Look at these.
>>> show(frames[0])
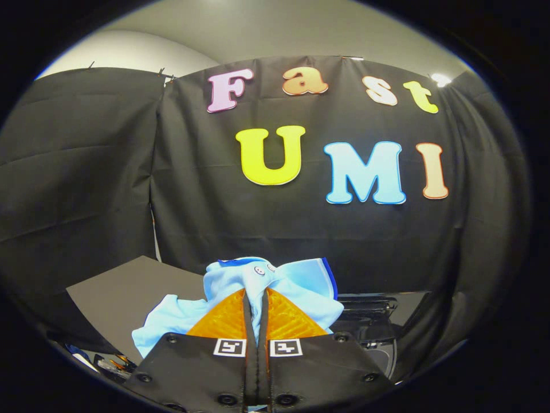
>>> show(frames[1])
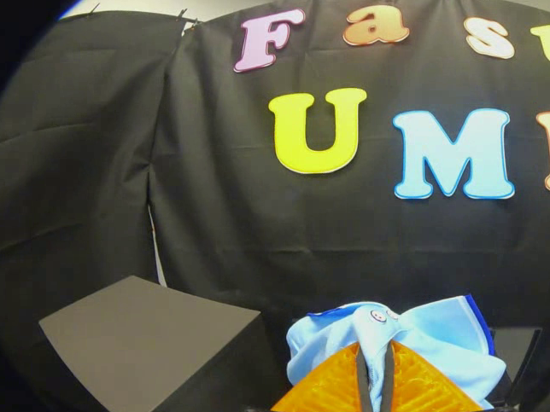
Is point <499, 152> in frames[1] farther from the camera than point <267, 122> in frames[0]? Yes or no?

No.

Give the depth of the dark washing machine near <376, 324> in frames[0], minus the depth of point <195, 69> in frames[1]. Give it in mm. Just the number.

-714

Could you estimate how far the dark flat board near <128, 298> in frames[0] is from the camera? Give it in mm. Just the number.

251

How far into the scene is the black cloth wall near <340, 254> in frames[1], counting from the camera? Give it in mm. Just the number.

841

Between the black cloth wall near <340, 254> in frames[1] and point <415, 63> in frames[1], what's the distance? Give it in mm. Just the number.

741

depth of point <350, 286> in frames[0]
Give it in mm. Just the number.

784

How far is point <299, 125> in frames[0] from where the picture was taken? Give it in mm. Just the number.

782

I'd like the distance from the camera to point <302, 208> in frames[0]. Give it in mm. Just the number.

818

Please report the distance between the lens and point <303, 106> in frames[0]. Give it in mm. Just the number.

766

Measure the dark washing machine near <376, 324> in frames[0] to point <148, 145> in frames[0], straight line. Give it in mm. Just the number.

1191

